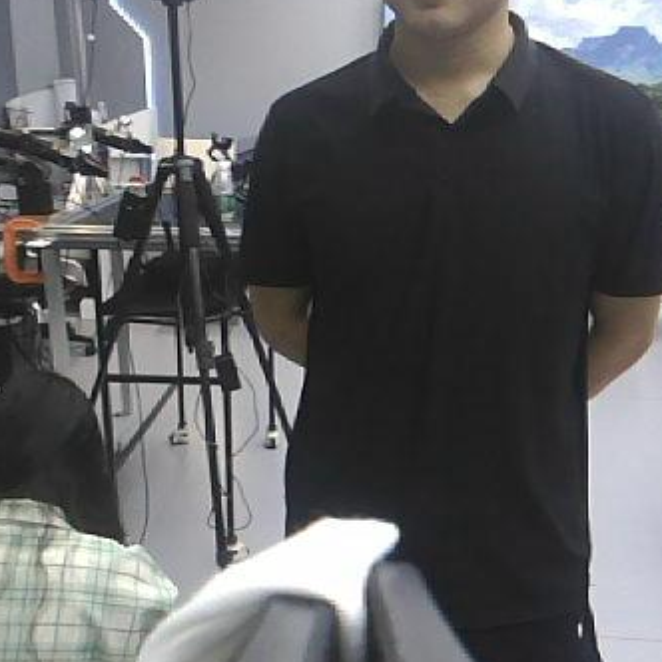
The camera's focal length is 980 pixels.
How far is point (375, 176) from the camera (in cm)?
100.6
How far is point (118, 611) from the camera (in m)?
1.119
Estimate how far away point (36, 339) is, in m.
3.221
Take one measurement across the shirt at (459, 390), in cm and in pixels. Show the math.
Actual size ≈ 57.3 cm
Opposite edges: (454, 121), (464, 626)
Size in the image = √((464 − 454)² + (626 − 121)²) = 505 px
